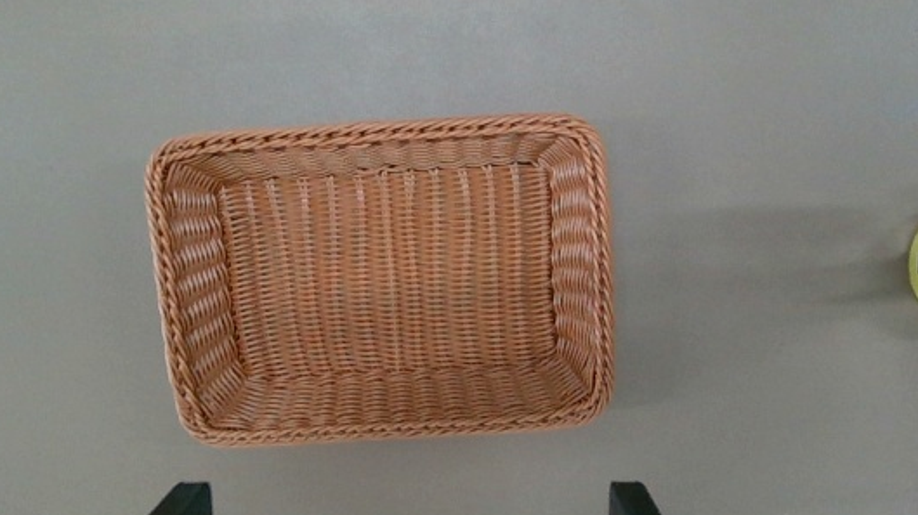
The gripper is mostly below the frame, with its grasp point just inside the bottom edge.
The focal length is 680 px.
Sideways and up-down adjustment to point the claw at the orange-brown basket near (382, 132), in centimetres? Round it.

4 cm to the left and 11 cm up

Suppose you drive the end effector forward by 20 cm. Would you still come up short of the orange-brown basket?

yes

